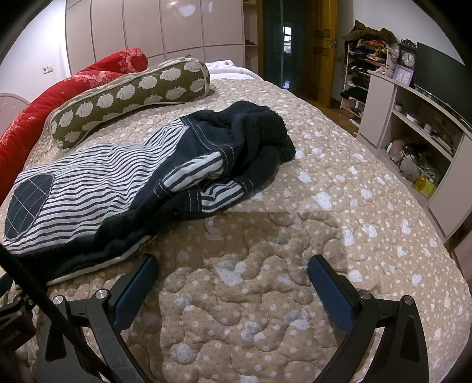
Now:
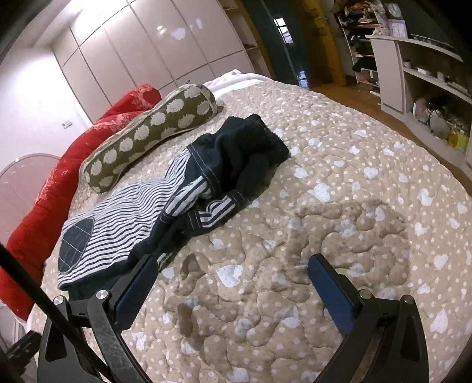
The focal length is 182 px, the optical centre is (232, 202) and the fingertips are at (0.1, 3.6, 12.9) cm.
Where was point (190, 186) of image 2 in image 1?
[203, 160]
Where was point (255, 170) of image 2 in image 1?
[267, 162]
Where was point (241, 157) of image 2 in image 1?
[258, 144]
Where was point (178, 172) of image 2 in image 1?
[167, 142]
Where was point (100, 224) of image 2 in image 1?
[60, 183]
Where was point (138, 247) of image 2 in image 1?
[112, 221]
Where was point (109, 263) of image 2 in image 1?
[68, 237]
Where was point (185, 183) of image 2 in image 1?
[182, 156]
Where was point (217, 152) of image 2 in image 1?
[237, 131]
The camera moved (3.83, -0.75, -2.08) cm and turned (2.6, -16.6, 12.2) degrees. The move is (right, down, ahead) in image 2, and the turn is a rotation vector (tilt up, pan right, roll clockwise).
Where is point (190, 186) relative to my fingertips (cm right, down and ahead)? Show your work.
In image 1: (203, 160)
Lens distortion: small
Corrected for the turn = (203, 160) rotated by (-2.6, 16.6, -12.2) degrees = (249, 170)
Parallax in x = 249 - 190 = 59 px
Pixels from centre = 249 - 232 = 17 px
Depth = (focal length * move right - pixels from centre * move ahead) / parallax = (182 * 3.83 - 17 * (-2.08)) / 59 = (697.06 - (-35.36)) / 59 = 732.42 / 59 = 12.4 cm
Right of the camera = (x - centre x) * depth / focal length = (190 - 232) * 12.4 / 182 = -2.9 cm
Down from the camera = (y - centre y) * depth / focal length = (186 - 202) * 12.4 / 182 = -1.1 cm
Offset = (right, down, depth) - fingertips = (-2.9, -1.1, 12.4) - (0.1, 3.6, 12.9) = (-3.0, -4.7, -0.5) cm
Between the fingers? no
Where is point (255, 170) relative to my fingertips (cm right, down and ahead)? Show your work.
In image 1: (267, 162)
Lens distortion: small
Corrected for the turn = (267, 162) rotated by (-2.6, 16.6, -12.2) degrees = (316, 154)
Parallax in x = 316 - 255 = 61 px
Pixels from centre = 316 - 232 = 84 px
Depth = (focal length * move right - pixels from centre * move ahead) / parallax = (182 * 3.83 - 84 * (-2.08)) / 61 = (697.06 - (-174.72)) / 61 = 871.78 / 61 = 14.3 cm
Right of the camera = (x - centre x) * depth / focal length = (255 - 232) * 14.3 / 182 = 1.8 cm
Down from the camera = (y - centre y) * depth / focal length = (170 - 202) * 14.3 / 182 = -2.5 cm
Offset = (right, down, depth) - fingertips = (1.8, -2.5, 14.3) - (0.1, 3.6, 12.9) = (1.7, -6.1, 1.4) cm
Between the fingers? no
